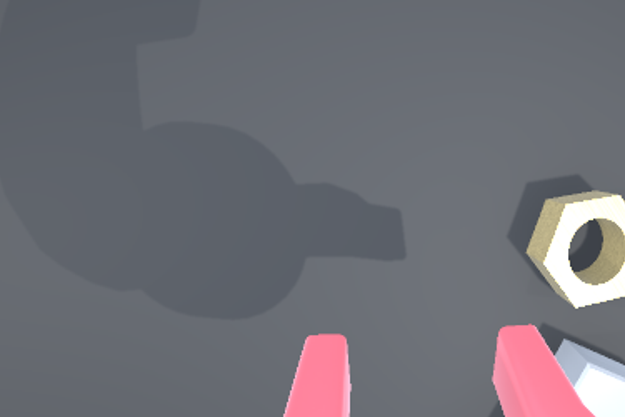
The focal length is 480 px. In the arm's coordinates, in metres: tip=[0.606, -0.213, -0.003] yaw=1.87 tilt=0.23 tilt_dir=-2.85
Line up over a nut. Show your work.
Nut: pixel (612, 254)
Where the gripper would land: (404, 288)
Offset right in the picture ≈ 0.082 m
Offset up in the picture ≈ 0.012 m
Picture right, in the arm's axes = (cos(yaw), sin(yaw)) = (cos(1.87), sin(1.87)) = (-0.295, 0.956)
Picture up, in the arm's axes = (-sin(yaw), cos(yaw)) = (-0.956, -0.295)
Move = offset right * picture right + offset up * picture up = 0.082 * (-0.295, 0.956) + 0.012 * (-0.956, -0.295) = (-0.036, 0.075) m
Goal = tip + move = (0.606, -0.213) + (-0.036, 0.075) = (0.570, -0.138) m
Length of the move = sqrt((-0.036)^2 + 0.075^2) = 0.083 m
Lined up to begin with (within 0.02 m)? 0.083 >= 0.02, so no
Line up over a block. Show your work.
Block: pixel (604, 397)
Where the gripper would land: (404, 288)
Offset right in the picture ≈ 0.076 m
Offset up in the picture ≈ -0.040 m
Picture right, in the arm's axes = (cos(yaw), sin(yaw)) = (cos(1.87), sin(1.87)) = (-0.295, 0.956)
Picture up, in the arm's axes = (-sin(yaw), cos(yaw)) = (-0.956, -0.295)
Move = offset right * picture right + offset up * picture up = 0.076 * (-0.295, 0.956) + (-0.040) * (-0.956, -0.295) = (0.016, 0.084) m
Goal = tip + move = (0.606, -0.213) + (0.016, 0.084) = (0.622, -0.129) m
Length of the move = sqrt(0.016^2 + 0.084^2) = 0.086 m
Lined up to begin with (within 0.02 m)? 0.086 >= 0.02, so no
